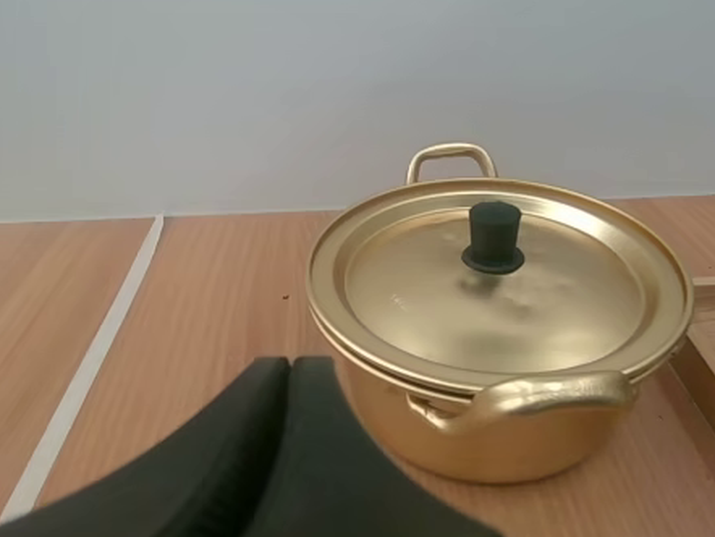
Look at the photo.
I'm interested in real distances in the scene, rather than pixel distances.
As the crow flies, the point at (274, 217) to the point at (151, 293) is 0.120 m.
The range from the camera to the point at (536, 257) is 0.285 m.
distance from the point at (230, 348) to the point at (536, 257) is roughly 0.177 m
As for the point at (5, 91) and the point at (678, 338), the farther away is the point at (5, 91).
Along the camera's viewing axis, the point at (274, 217) is 0.489 m out.
